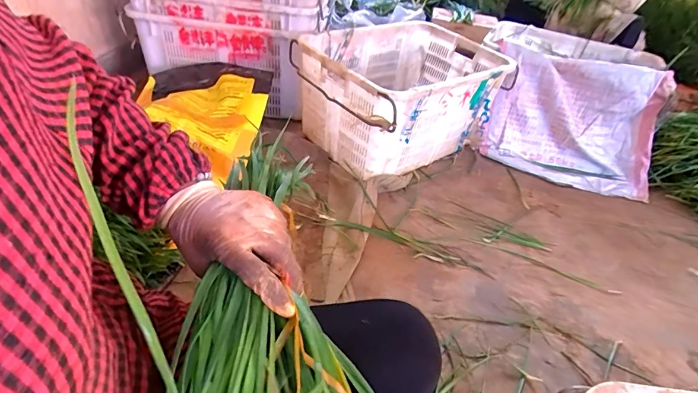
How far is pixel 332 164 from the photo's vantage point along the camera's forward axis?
140.9 centimetres

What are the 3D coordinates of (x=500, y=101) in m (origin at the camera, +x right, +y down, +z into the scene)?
(0.611, -0.384, 1.576)

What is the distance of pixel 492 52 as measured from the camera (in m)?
1.526

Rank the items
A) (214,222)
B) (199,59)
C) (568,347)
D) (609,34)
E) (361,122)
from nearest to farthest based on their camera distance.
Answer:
1. (214,222)
2. (568,347)
3. (361,122)
4. (199,59)
5. (609,34)

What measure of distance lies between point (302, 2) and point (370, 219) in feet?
2.535

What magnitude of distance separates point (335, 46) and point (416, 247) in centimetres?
77.9

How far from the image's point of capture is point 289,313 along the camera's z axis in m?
0.327

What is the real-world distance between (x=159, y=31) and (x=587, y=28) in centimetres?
216.2

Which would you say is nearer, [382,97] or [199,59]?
[382,97]

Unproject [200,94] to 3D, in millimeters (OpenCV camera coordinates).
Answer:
(-514, -355, 1359)

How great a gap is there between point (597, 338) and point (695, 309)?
35.3 centimetres

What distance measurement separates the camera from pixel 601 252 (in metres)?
1.226

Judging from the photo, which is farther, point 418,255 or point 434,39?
point 434,39

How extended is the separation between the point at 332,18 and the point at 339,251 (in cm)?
116.1

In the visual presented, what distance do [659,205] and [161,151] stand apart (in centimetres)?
178.7

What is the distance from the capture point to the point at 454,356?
34.57 inches

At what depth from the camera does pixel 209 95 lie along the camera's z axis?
1.348m

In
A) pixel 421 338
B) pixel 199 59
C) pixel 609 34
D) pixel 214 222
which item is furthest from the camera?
pixel 609 34

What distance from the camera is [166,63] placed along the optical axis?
4.852ft

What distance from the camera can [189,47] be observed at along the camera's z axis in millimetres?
1445

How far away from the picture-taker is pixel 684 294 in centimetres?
111.4

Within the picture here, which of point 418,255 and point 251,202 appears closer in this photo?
point 251,202

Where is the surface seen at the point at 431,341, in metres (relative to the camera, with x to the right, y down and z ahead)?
(0.088, 0.154, 0.418)
